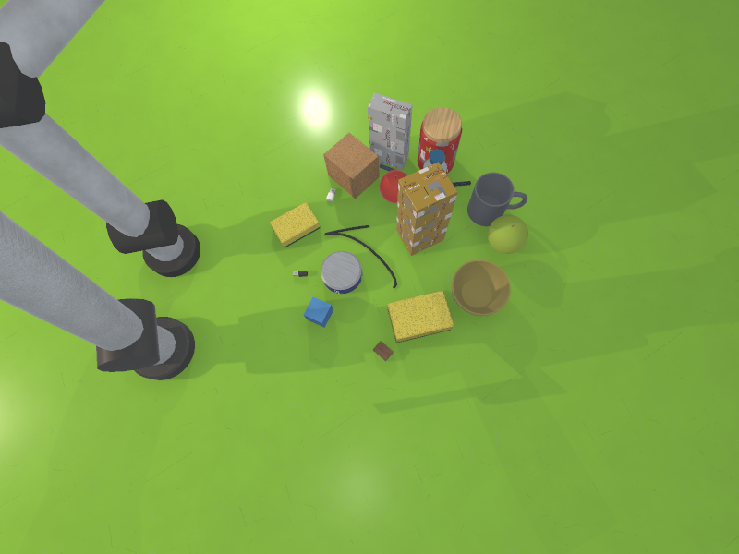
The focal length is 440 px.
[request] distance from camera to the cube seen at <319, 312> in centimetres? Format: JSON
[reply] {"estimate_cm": 87.2}
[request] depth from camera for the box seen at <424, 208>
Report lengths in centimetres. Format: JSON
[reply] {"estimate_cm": 75.7}
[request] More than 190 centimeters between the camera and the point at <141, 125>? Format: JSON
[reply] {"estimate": false}
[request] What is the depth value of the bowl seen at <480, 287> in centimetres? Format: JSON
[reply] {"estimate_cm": 91.4}
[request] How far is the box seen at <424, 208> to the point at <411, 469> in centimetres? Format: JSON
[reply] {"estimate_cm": 47.3}
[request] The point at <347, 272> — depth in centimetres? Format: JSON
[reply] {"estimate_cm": 90.3}
